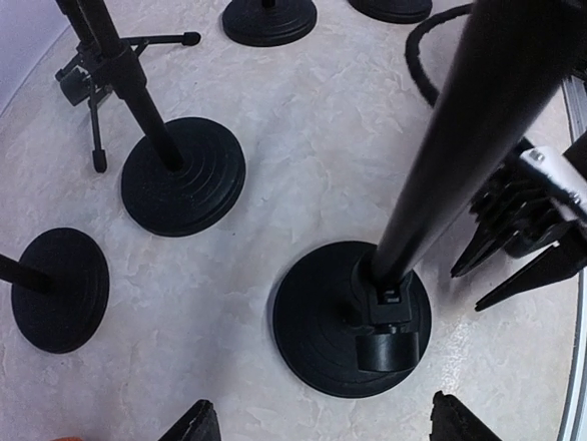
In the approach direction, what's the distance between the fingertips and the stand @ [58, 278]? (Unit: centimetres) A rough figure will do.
14 centimetres
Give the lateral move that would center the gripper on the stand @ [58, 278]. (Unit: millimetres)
217 millimetres to the left
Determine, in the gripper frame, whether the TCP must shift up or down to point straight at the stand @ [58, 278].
down
